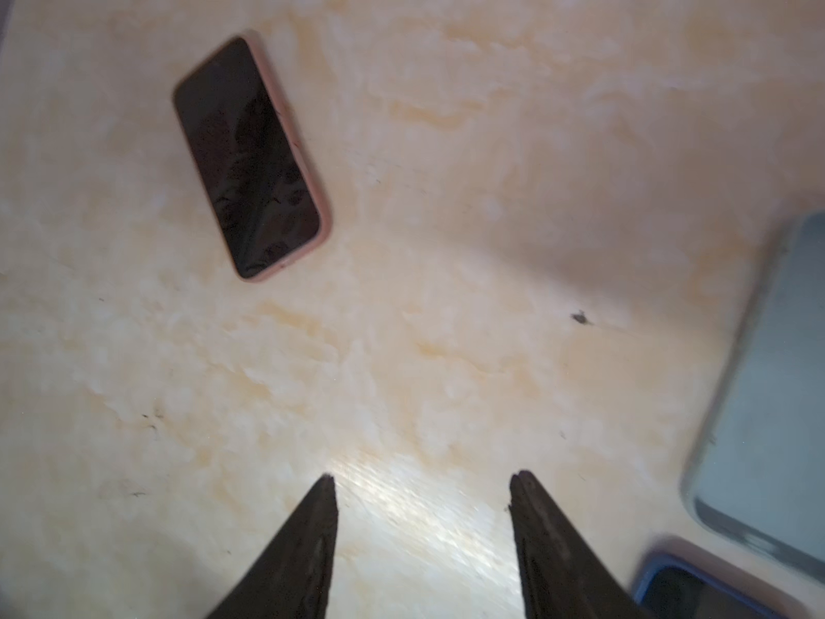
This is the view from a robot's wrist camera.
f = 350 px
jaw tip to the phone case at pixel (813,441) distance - 18.8 centimeters
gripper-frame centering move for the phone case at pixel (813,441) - 17.6 centimeters right; 3.7 centimeters down
